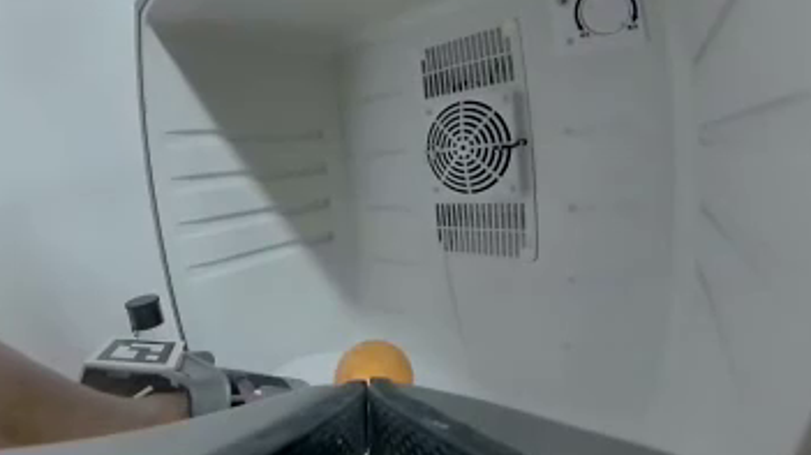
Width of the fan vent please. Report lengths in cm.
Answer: 8 cm
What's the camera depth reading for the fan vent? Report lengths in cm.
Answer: 28 cm
